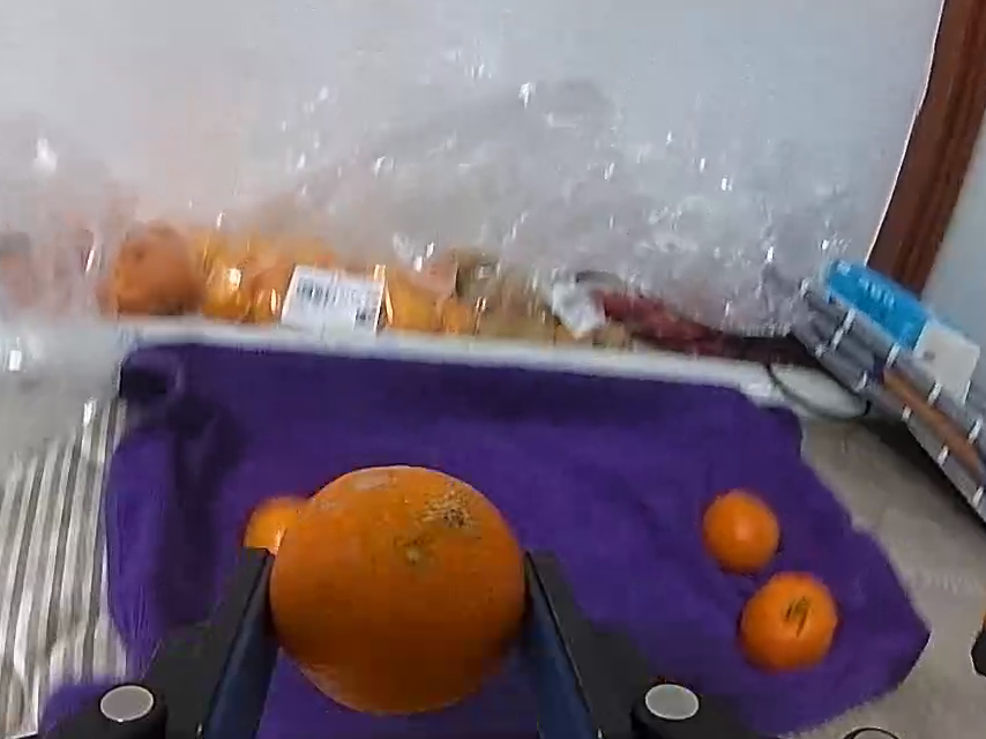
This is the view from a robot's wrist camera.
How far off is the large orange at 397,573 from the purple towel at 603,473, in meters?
My estimate is 0.275 meters.
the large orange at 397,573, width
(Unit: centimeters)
Around 3.8 centimeters, I'd say.
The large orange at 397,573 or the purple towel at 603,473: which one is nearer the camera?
Pretty sure it's the large orange.
